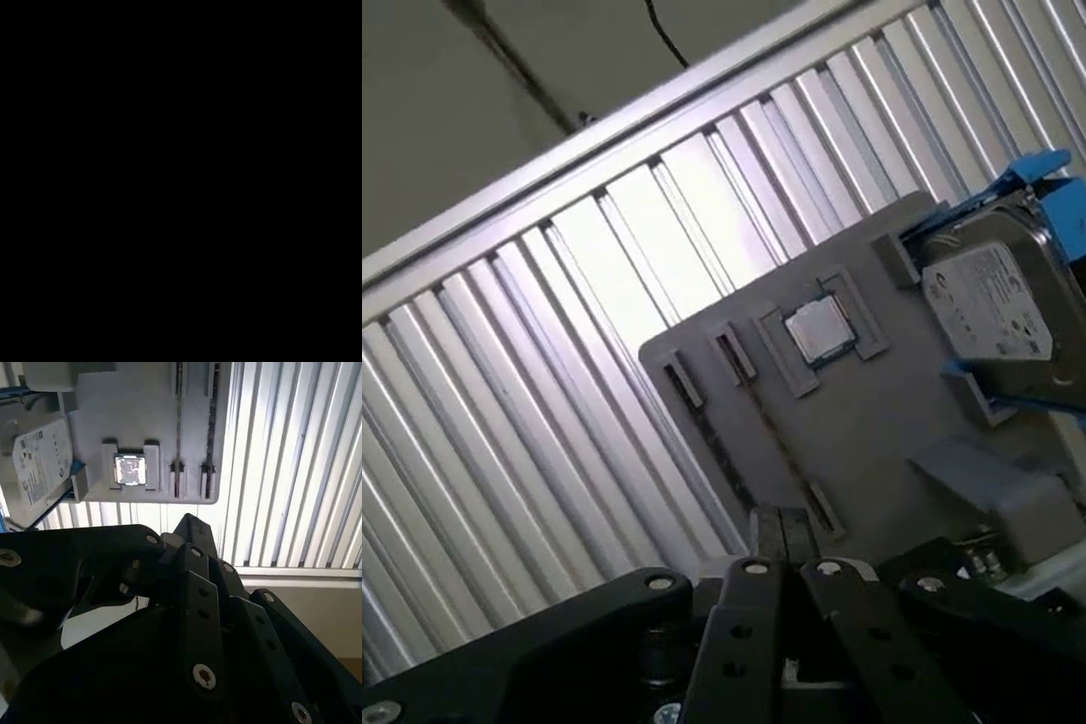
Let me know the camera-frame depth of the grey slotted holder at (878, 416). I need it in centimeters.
37 cm, roughly.
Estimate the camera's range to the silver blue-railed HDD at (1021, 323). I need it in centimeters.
Looks like 26 cm.
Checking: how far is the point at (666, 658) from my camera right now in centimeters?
That's 11 cm.
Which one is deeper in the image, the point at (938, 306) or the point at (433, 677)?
The point at (938, 306) sits farther back.
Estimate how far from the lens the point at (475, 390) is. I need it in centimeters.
Around 38 cm.
